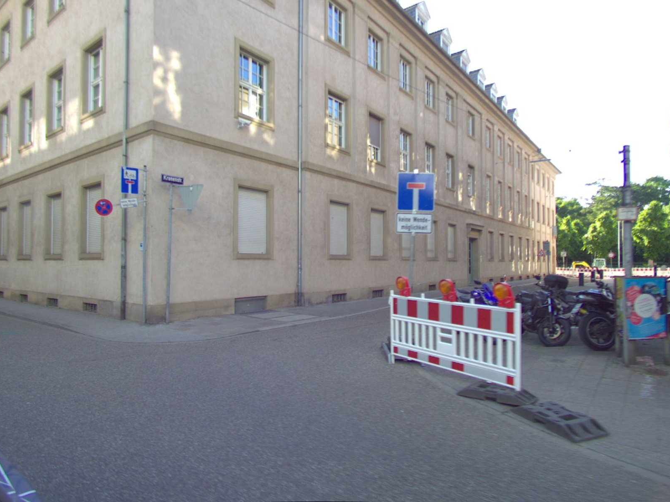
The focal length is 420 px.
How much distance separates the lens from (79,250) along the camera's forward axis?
12.8 metres

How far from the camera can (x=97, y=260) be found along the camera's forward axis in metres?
11.9

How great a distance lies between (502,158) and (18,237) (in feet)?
109

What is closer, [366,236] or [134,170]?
[134,170]

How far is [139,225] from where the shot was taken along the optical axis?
10.6 metres

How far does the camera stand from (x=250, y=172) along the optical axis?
12982 millimetres

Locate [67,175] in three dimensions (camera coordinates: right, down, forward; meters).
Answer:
(-8.82, -2.43, 13.54)

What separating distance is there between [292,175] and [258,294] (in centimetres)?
422

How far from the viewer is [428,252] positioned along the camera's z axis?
75.1 feet

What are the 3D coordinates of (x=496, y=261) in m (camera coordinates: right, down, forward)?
(12.45, 0.79, 32.57)

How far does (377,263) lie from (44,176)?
13.2 metres

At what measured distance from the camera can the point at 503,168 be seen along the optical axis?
1380 inches

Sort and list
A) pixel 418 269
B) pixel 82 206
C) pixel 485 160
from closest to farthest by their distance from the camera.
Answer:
pixel 82 206
pixel 418 269
pixel 485 160

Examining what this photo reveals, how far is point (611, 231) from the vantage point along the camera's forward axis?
71755 millimetres

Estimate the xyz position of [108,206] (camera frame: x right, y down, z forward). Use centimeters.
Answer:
(-540, -104, 983)

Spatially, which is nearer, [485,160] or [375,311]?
[375,311]

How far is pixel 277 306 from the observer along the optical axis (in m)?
13.8

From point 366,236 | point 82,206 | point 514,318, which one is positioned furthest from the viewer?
point 366,236

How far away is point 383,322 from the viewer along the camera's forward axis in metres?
11.4

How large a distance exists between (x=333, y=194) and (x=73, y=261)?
357 inches

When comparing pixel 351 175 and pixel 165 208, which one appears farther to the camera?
pixel 351 175

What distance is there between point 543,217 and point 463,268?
1085 inches

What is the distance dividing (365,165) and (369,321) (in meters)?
8.21
